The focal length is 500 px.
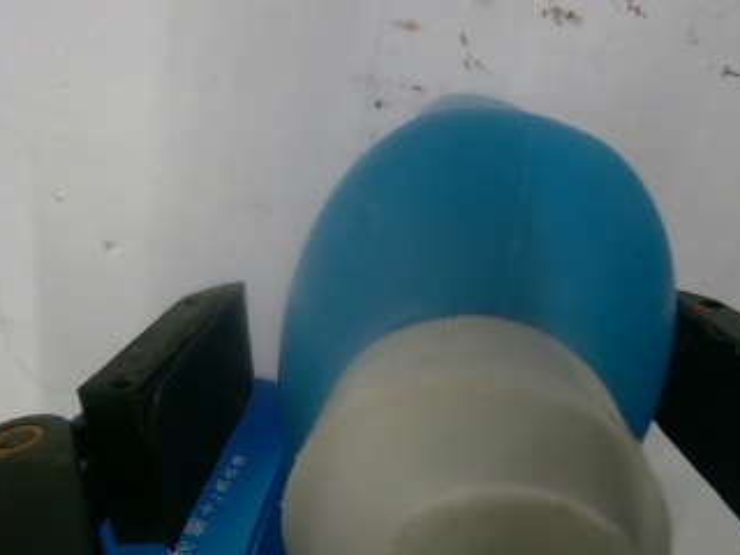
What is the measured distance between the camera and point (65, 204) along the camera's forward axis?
25.3cm

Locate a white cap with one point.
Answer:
(482, 463)

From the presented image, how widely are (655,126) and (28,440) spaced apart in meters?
0.22

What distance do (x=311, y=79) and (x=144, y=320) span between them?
5.93 inches

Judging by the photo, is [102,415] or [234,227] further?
[234,227]

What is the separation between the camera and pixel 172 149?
0.23 m

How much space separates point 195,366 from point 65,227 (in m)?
0.22

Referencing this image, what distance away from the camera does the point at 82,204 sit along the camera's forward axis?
25.1 centimetres

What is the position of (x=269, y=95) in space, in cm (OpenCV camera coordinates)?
(-4.3, -7.8, 21.9)

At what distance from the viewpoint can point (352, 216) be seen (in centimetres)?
6.5

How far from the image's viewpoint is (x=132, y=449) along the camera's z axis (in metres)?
0.07

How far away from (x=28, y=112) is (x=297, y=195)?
0.433 feet

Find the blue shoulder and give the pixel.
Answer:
(482, 232)

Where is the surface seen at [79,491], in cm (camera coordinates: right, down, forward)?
(-3.1, 2.3, 5.5)

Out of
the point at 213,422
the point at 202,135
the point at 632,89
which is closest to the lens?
the point at 213,422

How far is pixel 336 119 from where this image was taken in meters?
0.22

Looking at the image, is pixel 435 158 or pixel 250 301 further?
pixel 250 301

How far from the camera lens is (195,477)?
77 mm

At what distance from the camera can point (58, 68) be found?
23.0cm
